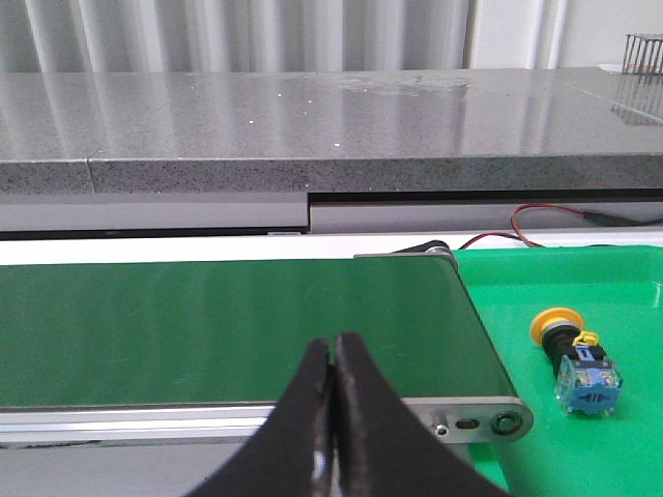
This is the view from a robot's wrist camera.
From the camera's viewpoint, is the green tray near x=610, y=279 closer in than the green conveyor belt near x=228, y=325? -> no
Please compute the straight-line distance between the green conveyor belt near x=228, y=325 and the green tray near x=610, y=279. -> Estimated: 368 millimeters.
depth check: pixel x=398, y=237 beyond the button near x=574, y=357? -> yes
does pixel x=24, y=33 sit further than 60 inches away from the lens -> no
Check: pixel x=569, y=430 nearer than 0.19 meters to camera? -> no
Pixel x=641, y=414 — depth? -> Roughly 342 millimeters from the viewpoint.
